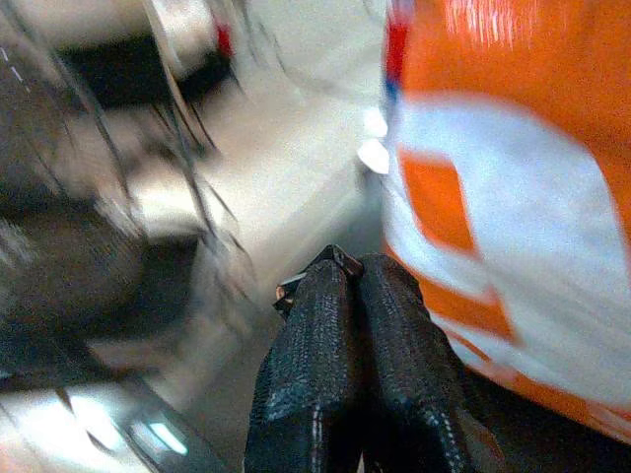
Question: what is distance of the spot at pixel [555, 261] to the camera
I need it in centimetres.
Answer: 18.6

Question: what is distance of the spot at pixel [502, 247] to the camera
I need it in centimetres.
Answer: 20.4

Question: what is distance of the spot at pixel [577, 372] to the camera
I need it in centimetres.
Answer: 22.0

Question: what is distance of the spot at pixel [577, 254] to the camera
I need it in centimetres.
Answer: 17.6

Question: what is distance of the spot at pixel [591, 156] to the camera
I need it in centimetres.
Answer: 15.0

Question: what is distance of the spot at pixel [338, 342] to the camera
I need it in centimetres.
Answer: 6.4

